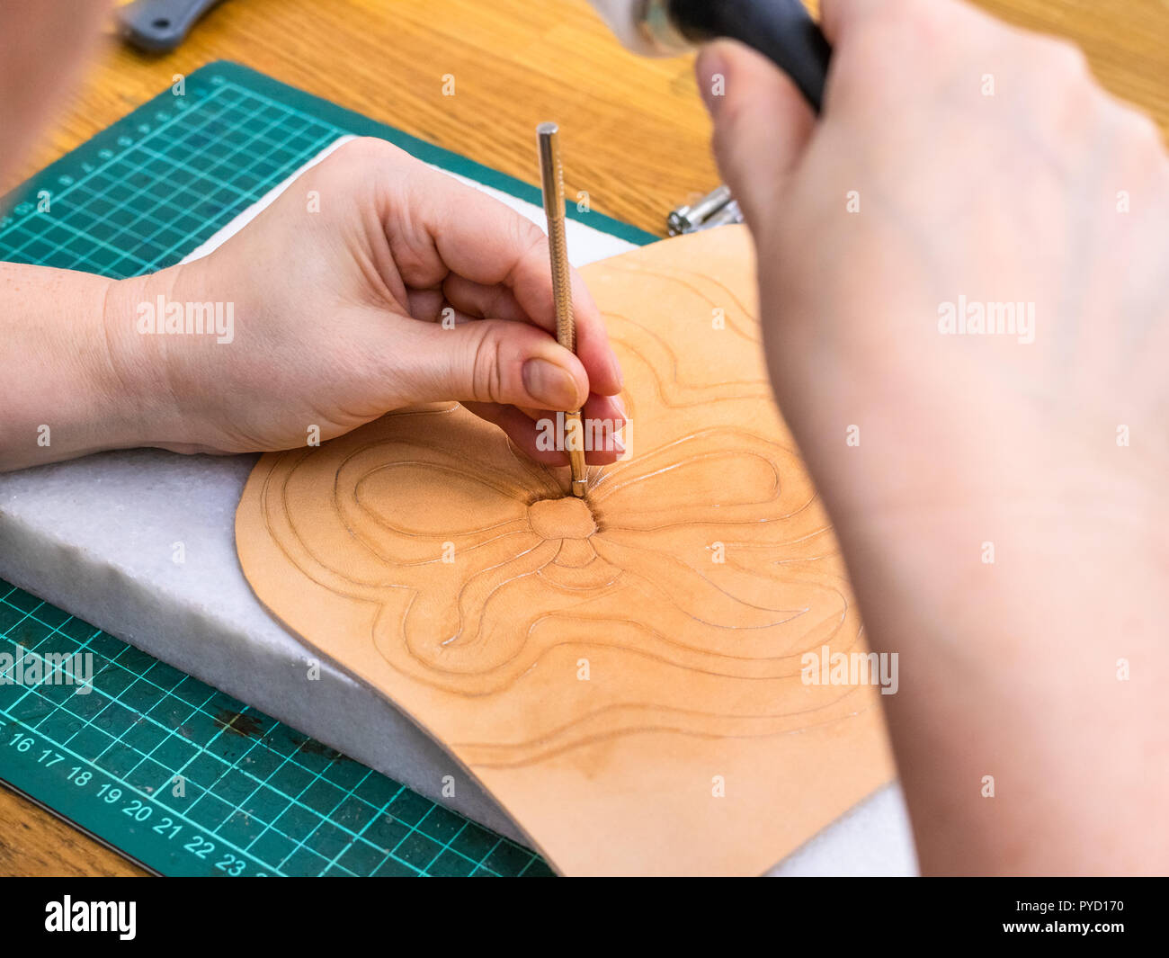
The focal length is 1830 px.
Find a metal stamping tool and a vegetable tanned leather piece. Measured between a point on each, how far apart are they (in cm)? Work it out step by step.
Metal stamping tool: pixel (560, 281), depth: about 51.4 cm
Vegetable tanned leather piece: pixel (601, 592), depth: about 53.0 cm
Offset across the image: about 8.9 cm
Depth offset = 53.0 - 51.4 = 1.6 cm
Straight-line distance = sqrt(offset across the image^2 + depth offset^2) = sqrt(8.9^2 + 1.6^2) = 9.0 cm
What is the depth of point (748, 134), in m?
0.400
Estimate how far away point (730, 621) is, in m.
0.523
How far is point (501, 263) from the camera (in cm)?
55.6
